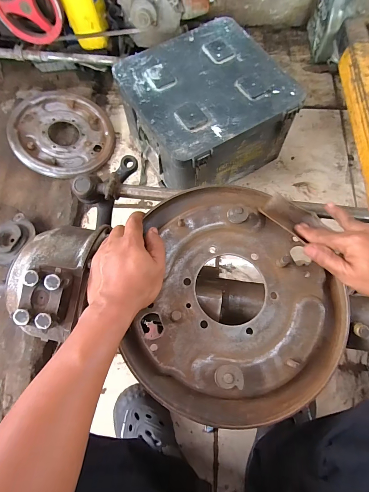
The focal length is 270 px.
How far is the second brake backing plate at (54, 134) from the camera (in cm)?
84.2
